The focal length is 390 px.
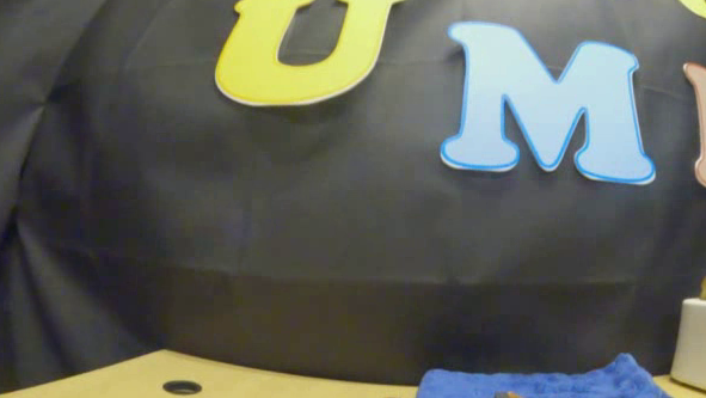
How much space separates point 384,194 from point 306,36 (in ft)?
1.27

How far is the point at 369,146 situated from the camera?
0.59 meters

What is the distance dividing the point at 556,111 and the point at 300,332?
1.916 feet

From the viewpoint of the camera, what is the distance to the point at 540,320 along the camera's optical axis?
0.50 meters

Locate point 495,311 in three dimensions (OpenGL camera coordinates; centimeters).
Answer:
(20.7, -18.9, -51.3)

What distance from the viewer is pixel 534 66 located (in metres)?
0.59

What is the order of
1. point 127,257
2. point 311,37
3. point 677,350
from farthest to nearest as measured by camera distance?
point 311,37 > point 127,257 > point 677,350

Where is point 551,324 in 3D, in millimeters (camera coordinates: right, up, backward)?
(298, -217, -495)

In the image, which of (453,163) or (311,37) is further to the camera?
(311,37)

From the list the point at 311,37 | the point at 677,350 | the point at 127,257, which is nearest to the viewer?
the point at 677,350

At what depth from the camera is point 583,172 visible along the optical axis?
529 millimetres

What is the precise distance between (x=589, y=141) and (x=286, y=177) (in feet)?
1.64

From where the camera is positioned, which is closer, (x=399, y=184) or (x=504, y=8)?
(x=399, y=184)

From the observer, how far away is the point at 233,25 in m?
0.70

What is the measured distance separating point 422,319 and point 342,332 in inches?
4.91

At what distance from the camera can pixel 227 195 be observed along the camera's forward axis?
0.61m

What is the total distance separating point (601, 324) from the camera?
1.572ft

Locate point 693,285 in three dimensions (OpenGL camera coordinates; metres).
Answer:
(0.594, -0.161, -0.458)

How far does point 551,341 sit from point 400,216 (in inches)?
12.75

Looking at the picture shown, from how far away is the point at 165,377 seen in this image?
1.579 ft

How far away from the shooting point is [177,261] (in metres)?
0.60

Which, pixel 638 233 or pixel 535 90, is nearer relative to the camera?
pixel 638 233
